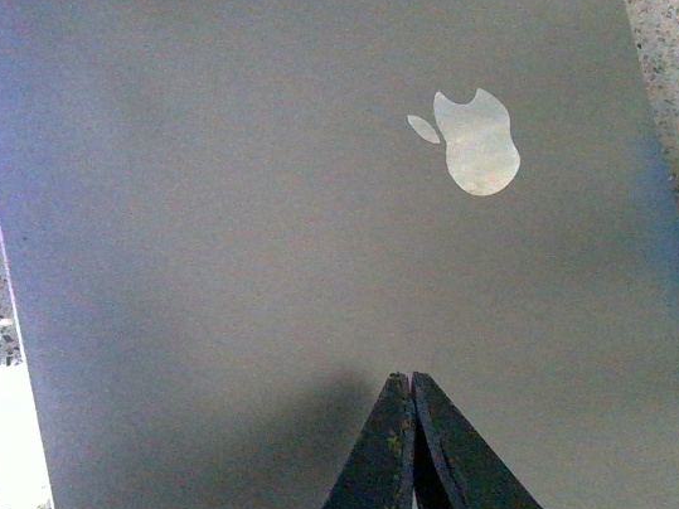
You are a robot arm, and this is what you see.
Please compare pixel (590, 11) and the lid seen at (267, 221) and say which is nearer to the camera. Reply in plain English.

In this photo, of pixel (590, 11) and the lid seen at (267, 221), the one closer to the camera is the lid seen at (267, 221).

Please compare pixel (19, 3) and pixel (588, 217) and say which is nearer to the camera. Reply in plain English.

In this photo, of pixel (19, 3) and pixel (588, 217), the one closer to the camera is pixel (19, 3).

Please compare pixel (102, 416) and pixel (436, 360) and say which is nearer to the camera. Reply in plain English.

In this photo, of pixel (102, 416) and pixel (436, 360), the one closer to the camera is pixel (102, 416).

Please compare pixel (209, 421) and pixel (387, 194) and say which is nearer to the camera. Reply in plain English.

In this photo, of pixel (209, 421) and pixel (387, 194), the one closer to the camera is pixel (209, 421).

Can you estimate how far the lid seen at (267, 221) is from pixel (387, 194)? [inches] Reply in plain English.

The segment joining pixel (387, 194) and the lid seen at (267, 221) has a length of 1.3 inches.

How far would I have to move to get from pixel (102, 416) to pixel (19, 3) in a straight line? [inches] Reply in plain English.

The estimated distance from pixel (19, 3) to pixel (102, 416) is 3.1 inches.

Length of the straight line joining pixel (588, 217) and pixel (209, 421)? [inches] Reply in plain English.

The direct distance between pixel (588, 217) and pixel (209, 421) works out to 6.0 inches.

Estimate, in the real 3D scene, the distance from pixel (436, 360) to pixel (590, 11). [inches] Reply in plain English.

Measured in 3D, the distance from pixel (436, 360) to pixel (590, 11) is 6.3 inches.

